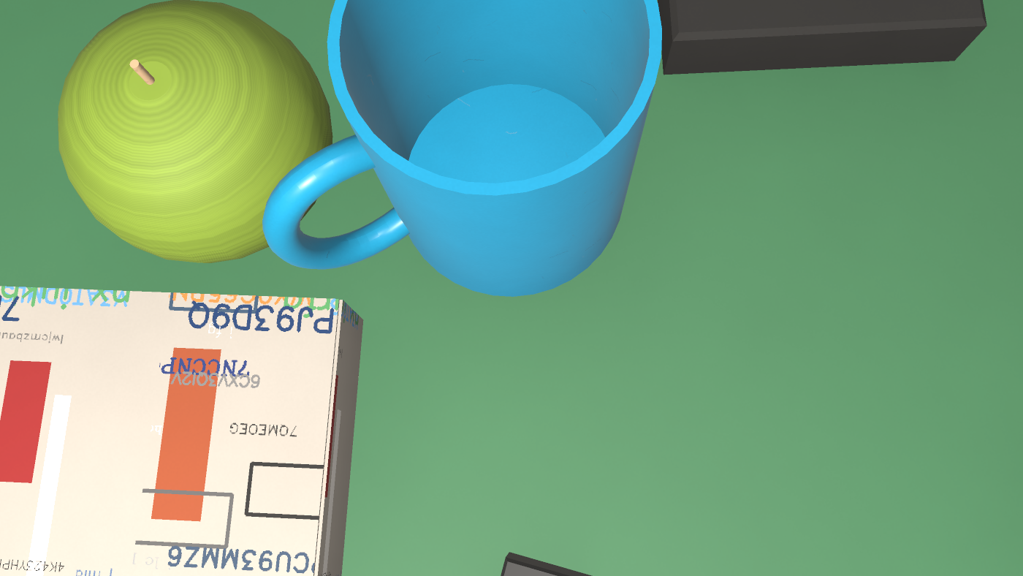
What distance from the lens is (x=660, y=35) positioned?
0.715ft

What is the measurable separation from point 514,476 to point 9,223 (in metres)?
0.20

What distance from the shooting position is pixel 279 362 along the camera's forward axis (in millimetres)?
279

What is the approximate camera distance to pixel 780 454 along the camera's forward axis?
0.984 ft

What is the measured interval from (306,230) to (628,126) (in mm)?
151

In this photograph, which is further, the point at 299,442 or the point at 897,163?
the point at 897,163

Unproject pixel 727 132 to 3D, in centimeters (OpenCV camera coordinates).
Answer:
(7.8, -5.6, 32.6)

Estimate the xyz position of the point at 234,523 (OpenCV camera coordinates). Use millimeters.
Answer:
(-82, 70, 268)

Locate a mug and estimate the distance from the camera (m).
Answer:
[481, 126], 0.326 m

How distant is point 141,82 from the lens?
10.04 inches

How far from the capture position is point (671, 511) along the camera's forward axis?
0.975 feet

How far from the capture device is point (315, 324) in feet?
0.92

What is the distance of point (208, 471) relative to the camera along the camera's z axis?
0.27m

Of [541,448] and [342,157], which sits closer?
[342,157]

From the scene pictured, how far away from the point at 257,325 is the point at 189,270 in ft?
0.19

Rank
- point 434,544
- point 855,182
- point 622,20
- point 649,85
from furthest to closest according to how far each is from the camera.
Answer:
point 855,182 → point 434,544 → point 622,20 → point 649,85

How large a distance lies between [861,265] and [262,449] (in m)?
0.21

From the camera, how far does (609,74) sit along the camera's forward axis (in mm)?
282
